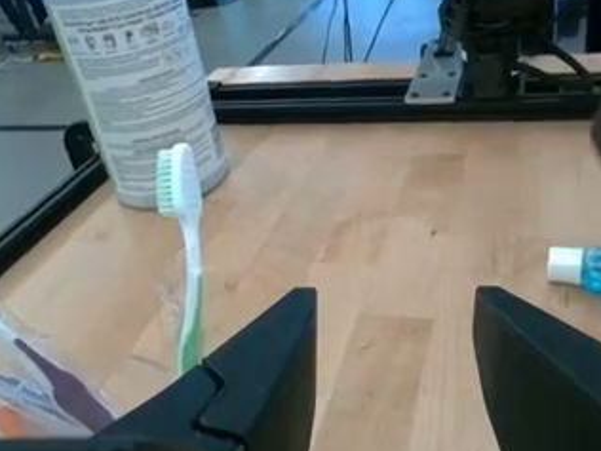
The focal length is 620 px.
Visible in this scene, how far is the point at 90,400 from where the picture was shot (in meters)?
0.241

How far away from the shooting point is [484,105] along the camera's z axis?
579 millimetres

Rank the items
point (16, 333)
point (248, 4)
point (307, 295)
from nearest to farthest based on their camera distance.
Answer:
point (307, 295), point (16, 333), point (248, 4)

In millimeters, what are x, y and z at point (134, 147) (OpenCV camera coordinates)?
(-137, -65, 516)

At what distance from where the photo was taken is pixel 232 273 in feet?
1.493

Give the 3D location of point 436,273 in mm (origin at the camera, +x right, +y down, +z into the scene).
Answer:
(92, 32, 414)

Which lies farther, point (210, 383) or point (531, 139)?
point (531, 139)

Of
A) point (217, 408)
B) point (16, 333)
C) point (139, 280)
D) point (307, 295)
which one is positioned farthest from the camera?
point (139, 280)

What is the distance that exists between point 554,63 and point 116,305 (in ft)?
1.618

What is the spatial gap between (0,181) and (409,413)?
276.9 cm

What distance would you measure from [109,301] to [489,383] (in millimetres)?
394

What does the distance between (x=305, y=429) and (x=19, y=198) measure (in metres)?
2.707

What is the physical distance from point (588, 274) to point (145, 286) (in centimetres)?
30.4

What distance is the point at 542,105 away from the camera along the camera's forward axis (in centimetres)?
56.0

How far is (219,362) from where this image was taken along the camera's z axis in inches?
3.02

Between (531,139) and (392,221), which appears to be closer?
(392,221)

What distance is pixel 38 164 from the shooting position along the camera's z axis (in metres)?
2.815

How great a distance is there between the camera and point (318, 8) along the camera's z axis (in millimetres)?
4014

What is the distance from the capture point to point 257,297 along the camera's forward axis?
427mm

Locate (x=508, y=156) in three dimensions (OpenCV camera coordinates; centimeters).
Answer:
(18.1, -5.9, 52.2)

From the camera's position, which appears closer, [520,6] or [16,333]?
[16,333]

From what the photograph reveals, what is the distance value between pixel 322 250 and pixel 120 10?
232mm

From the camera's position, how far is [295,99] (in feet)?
2.196
